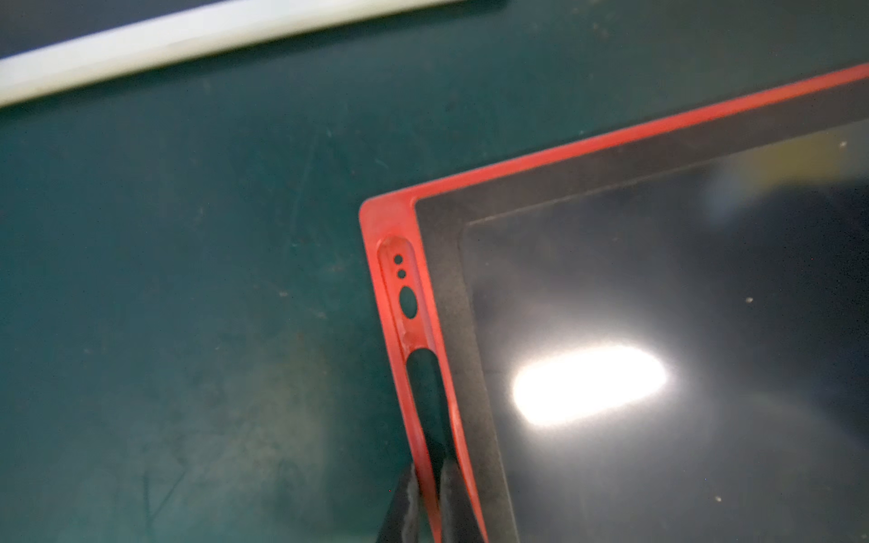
hand lined up w/ the red-framed tablet at [421, 221] to within 50 millimeters?
no
I want to know how far the red-framed tablet at [421, 221] is from the camera. Give it in mm. A rough figure will do. Number only.
83
